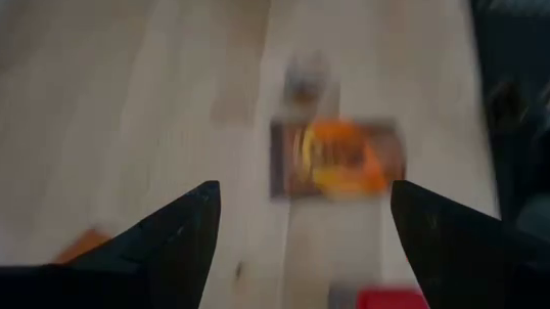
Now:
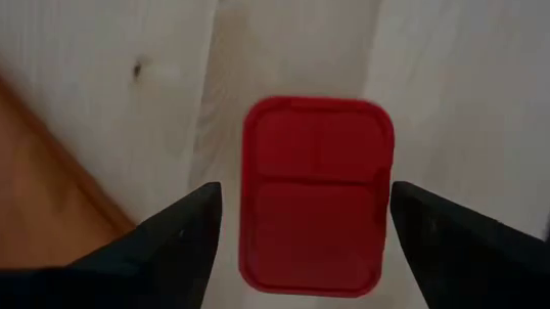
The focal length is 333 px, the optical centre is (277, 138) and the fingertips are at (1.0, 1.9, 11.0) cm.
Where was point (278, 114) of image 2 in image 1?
[375, 301]
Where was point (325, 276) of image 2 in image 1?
out of view
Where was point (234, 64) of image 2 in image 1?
[301, 263]
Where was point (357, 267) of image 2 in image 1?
out of view
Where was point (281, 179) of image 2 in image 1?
out of view
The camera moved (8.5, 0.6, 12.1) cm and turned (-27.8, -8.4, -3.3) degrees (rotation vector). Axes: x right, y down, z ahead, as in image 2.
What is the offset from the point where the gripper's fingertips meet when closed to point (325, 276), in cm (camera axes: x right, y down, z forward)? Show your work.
Match in image 1: out of view, so can't triangulate
Depth ≈ 10.6 cm
Right of the camera = (x - centre x) · depth / focal length = (325 - 277) · 10.6 / 333 = 1.5 cm
Down from the camera = (y - centre y) · depth / focal length = (276 - 138) · 10.6 / 333 = 4.4 cm
From the fingertips = (right, down, depth) - fingertips = (1.5, 4.4, 10.6) - (1.0, 1.9, 11.0) = (0.5, 2.5, -0.4) cm
Between the fingers? no
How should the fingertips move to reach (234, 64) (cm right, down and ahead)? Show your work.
Match in image 1: (301, 263)
Lens distortion: small
Corrected for the turn = (301, 263) rotated by (27.8, 8.4, 3.3) degrees = (347, 99)
Disparity in x = 347 - 234 = 113 px
Pixels from centre = 347 - 277 = 70 px
Depth = (focal length · move right - pixels from centre · move ahead) / disparity = (333 · 8.5 - 70 · 12.1) / 113 = (2830.5 - 847) / 113 = 1983.5 / 113 = 17.6 cm
Right of the camera = (x - centre x) · depth / focal length = (234 - 277) · 17.6 / 333 = -2.3 cm
Down from the camera = (y - centre y) · depth / focal length = (64 - 138) · 17.6 / 333 = -3.9 cm
From the fingertips = (right, down, depth) - fingertips = (-2.3, -3.9, 17.6) - (1.0, 1.9, 11.0) = (-3.3, -5.8, 6.6) cm
Between the fingers? no
